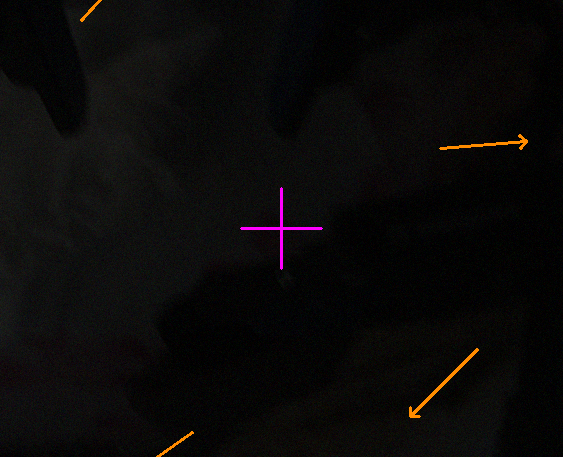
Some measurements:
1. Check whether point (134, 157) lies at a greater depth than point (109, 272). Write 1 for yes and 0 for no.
0
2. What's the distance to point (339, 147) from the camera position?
22.9 cm
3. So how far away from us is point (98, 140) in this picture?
15.7 cm
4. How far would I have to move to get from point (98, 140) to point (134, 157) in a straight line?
1.5 cm
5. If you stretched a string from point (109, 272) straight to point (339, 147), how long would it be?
13.5 cm
